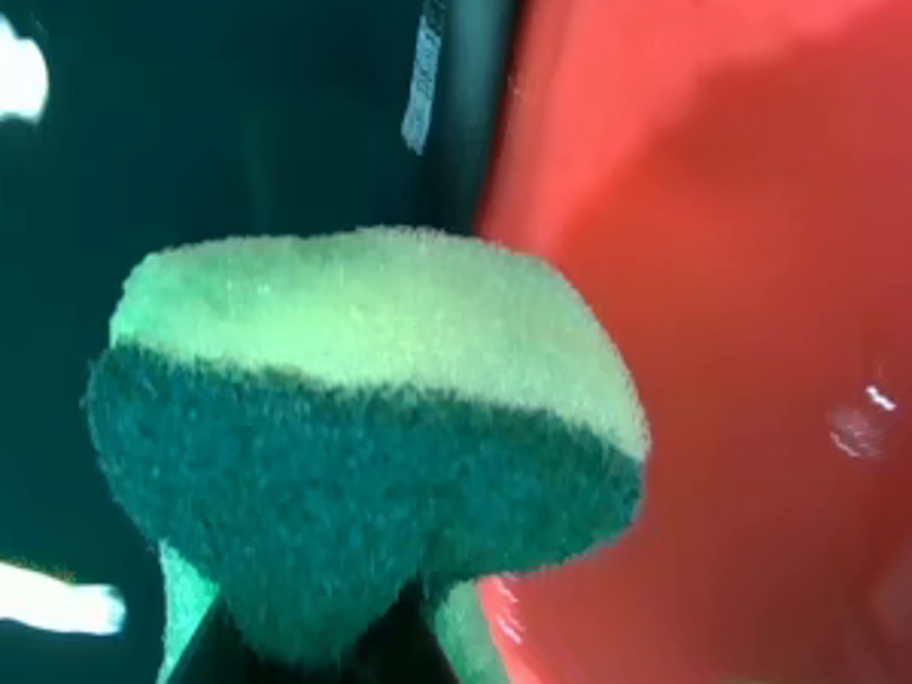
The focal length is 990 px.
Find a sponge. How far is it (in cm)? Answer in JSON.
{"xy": [369, 436], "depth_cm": 7.8}
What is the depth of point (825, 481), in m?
0.25
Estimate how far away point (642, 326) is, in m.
0.24
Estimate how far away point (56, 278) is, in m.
0.23
